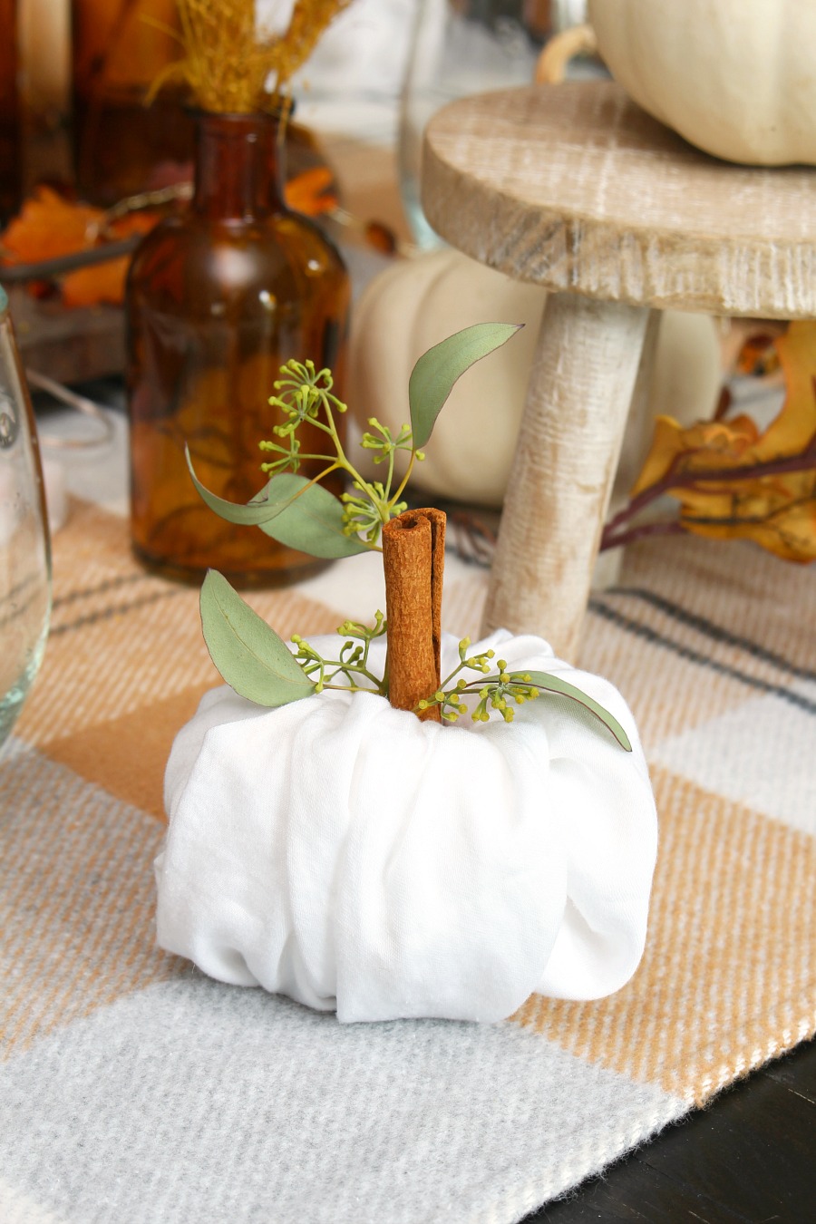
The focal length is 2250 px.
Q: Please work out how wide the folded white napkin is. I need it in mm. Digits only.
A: 122
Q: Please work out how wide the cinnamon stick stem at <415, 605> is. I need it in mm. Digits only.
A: 14
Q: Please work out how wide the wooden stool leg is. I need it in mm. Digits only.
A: 31
